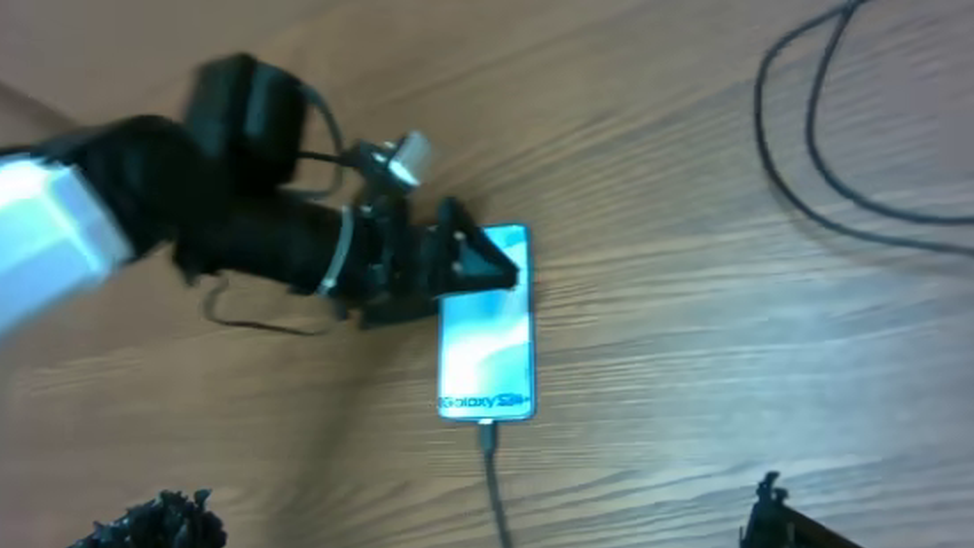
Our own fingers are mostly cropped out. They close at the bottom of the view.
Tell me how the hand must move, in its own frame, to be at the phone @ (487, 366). 0.4 cm right, 15.3 cm down, 32.5 cm forward
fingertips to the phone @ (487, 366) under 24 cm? nope
